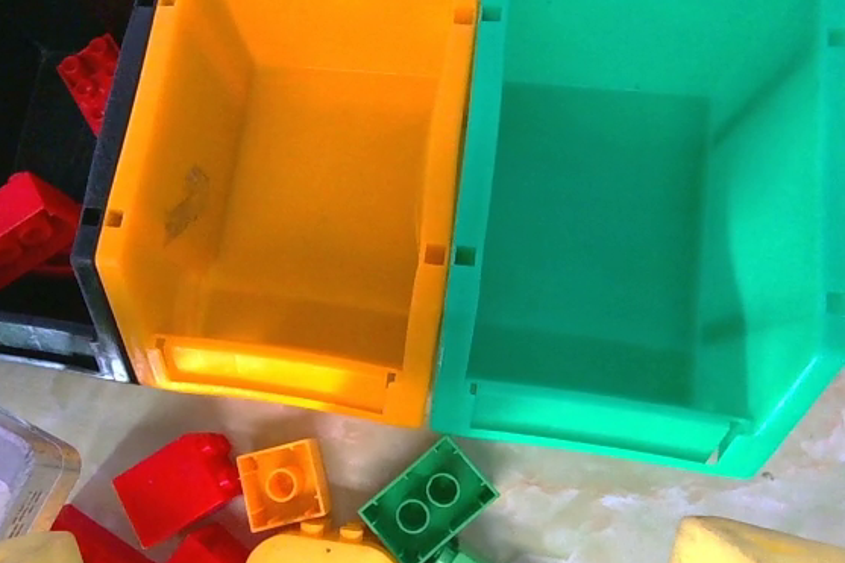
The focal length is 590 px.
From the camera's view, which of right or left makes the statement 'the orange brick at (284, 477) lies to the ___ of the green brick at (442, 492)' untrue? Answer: right
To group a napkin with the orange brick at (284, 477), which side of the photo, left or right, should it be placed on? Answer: left
